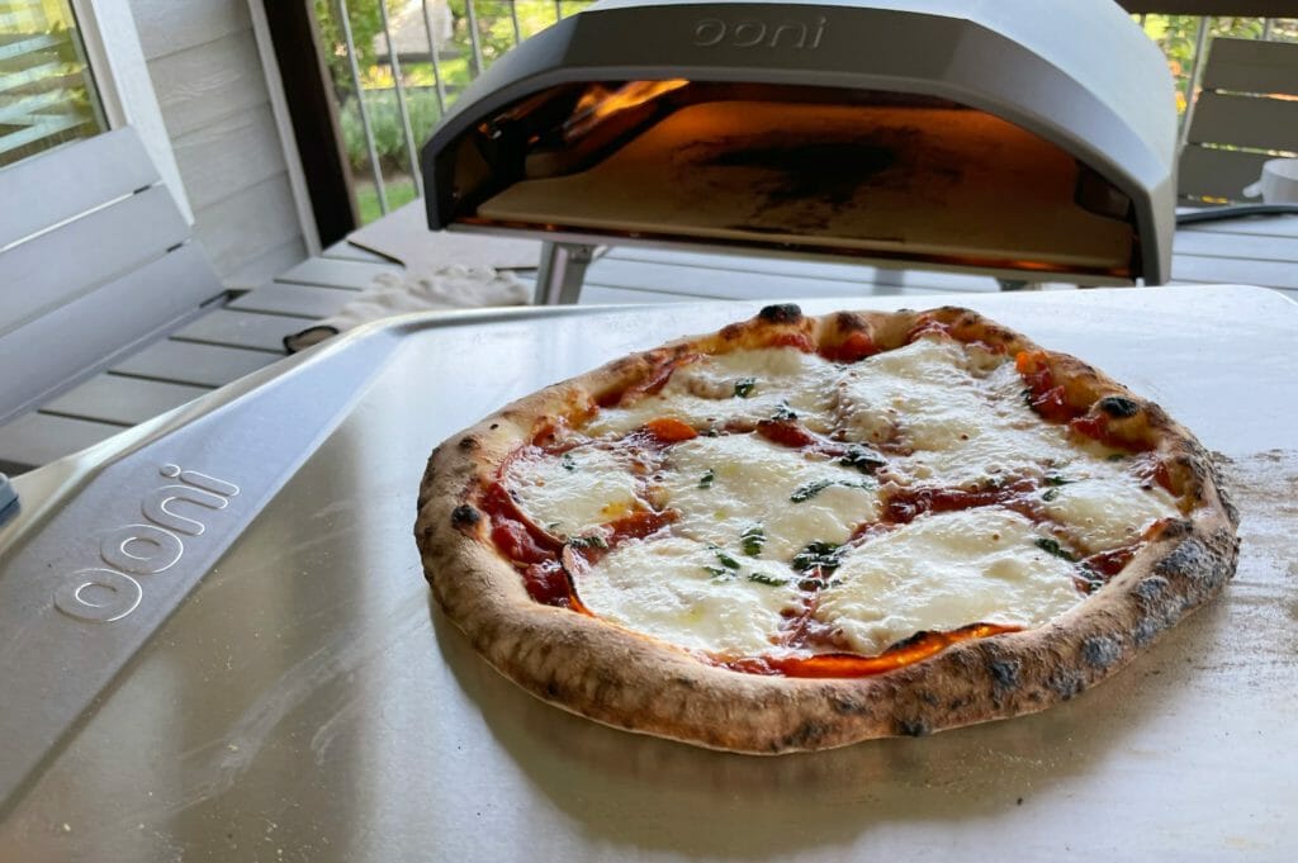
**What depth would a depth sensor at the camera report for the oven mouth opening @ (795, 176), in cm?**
105.6 centimeters

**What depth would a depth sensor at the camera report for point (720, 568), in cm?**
65.5 centimeters

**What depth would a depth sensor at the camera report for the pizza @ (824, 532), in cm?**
67.4 centimeters

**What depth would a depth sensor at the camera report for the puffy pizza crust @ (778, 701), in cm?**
58.7 centimeters

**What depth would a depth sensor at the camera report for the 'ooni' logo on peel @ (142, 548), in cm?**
70.4 centimeters

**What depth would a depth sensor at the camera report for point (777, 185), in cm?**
103.9 centimeters

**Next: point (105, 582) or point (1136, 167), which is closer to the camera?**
point (105, 582)

